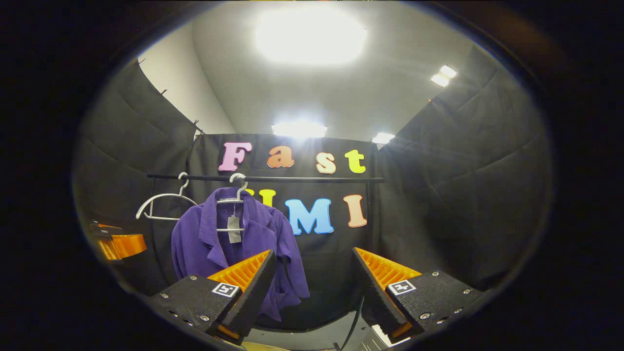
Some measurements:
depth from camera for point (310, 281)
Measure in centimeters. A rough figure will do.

87 cm

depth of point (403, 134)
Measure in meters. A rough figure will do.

1.05 m

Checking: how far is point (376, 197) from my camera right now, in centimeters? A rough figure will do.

117 cm

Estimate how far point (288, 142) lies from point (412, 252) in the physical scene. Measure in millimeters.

1388 mm

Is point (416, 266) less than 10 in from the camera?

No

